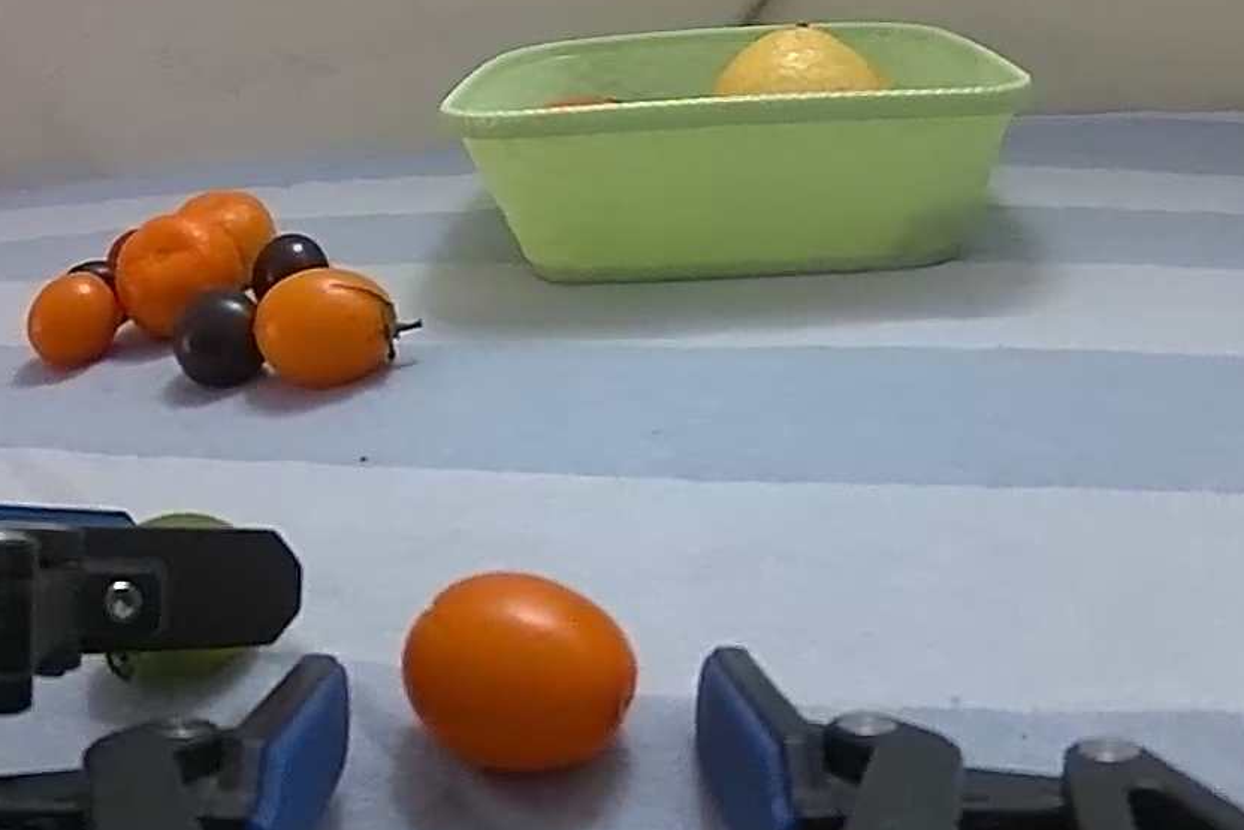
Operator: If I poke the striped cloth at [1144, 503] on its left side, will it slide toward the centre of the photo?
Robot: No
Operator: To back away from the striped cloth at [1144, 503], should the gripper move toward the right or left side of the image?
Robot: Left
